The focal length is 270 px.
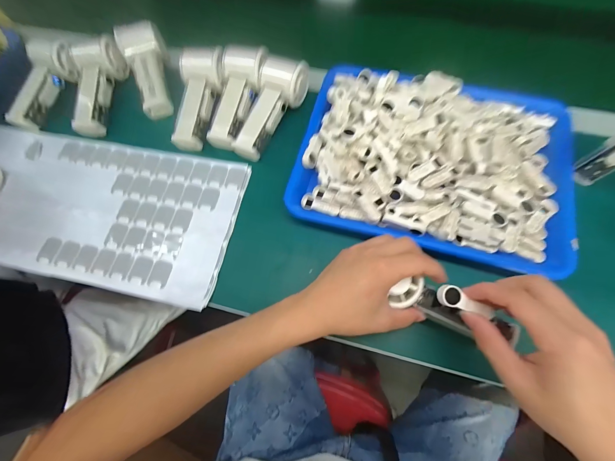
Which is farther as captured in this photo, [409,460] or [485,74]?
[485,74]

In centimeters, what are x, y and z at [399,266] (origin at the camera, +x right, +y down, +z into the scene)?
(8.1, 3.2, 24.1)

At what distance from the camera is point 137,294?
332 millimetres

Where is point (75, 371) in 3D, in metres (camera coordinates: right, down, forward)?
(-0.438, 0.266, 0.511)

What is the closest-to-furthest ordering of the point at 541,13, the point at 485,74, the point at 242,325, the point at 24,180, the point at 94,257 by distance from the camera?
the point at 242,325 < the point at 94,257 < the point at 24,180 < the point at 541,13 < the point at 485,74

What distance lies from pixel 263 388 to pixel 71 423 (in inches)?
10.28

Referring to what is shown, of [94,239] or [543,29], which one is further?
[543,29]

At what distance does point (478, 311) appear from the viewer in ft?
0.801

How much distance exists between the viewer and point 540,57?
1.917ft

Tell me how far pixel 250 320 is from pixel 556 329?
9.35 inches

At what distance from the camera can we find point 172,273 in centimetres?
34.1

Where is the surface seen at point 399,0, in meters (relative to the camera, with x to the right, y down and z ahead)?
(0.216, -0.541, 0.638)

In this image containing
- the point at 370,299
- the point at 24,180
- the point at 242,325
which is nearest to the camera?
the point at 370,299

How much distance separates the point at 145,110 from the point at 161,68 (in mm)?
81

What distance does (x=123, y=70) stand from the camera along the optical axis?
1.428 feet

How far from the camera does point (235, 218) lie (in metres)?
0.363

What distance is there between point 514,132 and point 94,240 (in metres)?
0.581

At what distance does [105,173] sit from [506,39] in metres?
0.837

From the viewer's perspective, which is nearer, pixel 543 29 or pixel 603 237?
pixel 603 237

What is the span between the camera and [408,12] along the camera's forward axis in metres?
0.648

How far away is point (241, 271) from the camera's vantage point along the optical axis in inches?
13.60

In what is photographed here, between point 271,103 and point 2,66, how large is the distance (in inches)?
18.45

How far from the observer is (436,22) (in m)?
0.644
